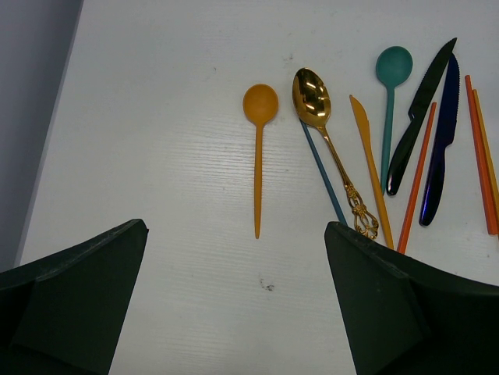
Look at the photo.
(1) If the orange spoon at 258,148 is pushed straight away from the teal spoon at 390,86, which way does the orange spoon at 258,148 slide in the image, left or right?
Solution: left
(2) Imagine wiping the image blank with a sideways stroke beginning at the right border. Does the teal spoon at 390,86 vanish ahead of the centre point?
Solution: yes
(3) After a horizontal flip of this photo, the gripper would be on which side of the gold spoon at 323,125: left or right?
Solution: right
